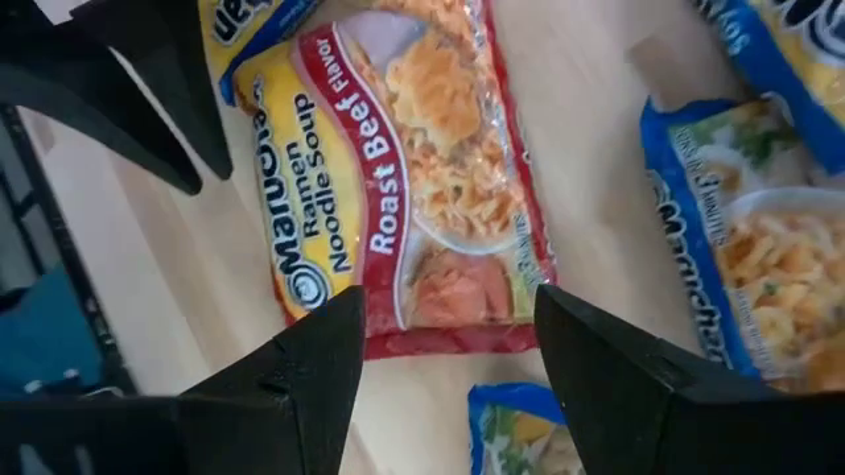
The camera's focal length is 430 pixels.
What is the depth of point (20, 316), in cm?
27.8
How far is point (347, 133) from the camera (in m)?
0.158
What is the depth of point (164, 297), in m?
0.249
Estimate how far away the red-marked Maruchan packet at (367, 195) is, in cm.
16.9
